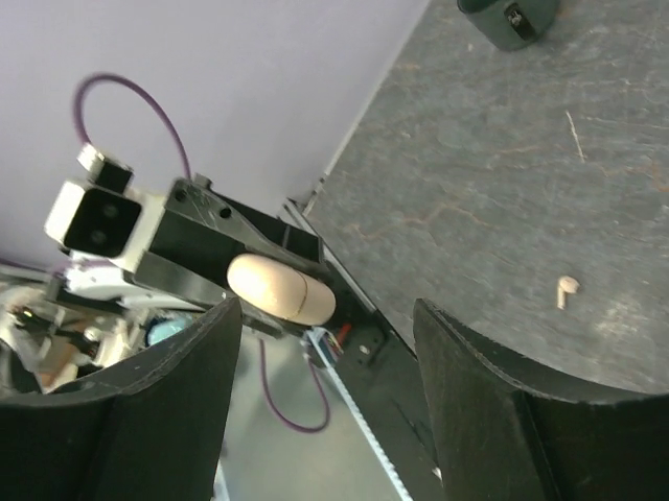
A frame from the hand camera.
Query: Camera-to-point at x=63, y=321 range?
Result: Roughly 28.9 inches
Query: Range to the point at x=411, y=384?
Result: Roughly 20.0 inches
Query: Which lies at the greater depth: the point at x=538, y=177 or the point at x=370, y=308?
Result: The point at x=370, y=308
